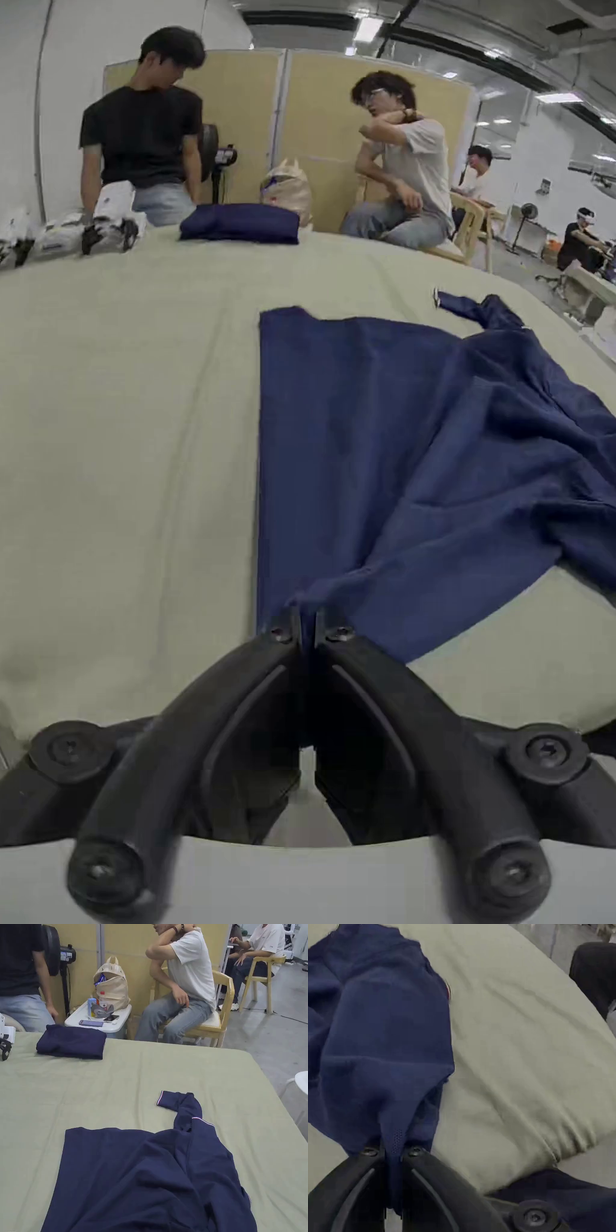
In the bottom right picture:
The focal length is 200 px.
**Question:** Which of these two is further from the camera: the spot at pixel [535, 1140], the spot at pixel [486, 968]?
**Answer:** I think the spot at pixel [486, 968].

**Question:** From the camera, how far is the spot at pixel [530, 1079]?
**Answer:** Around 22.9cm.

**Question:** distance camera the spot at pixel [534, 1115]
**Answer:** Close to 21.1cm.

**Question:** So how far away from us is the spot at pixel [464, 941] in this picture?
**Answer:** Around 36.7cm.

**Question:** Compare the depth of the spot at pixel [465, 1085] and the spot at pixel [466, 1021]. Which is farther?
**Answer:** It's the spot at pixel [466, 1021].

**Question:** Determine the distance from the spot at pixel [465, 1085] to the spot at pixel [534, 1115].
**Answer:** That's roughly 8.3cm.

**Question:** Distance from the spot at pixel [530, 1079] to the spot at pixel [535, 1140]?
**Answer:** That's roughly 6.8cm.

